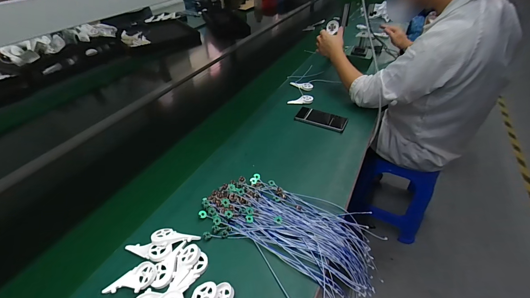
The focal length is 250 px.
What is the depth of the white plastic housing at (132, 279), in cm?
45.8
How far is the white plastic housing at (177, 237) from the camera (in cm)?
51.9
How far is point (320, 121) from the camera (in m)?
0.84
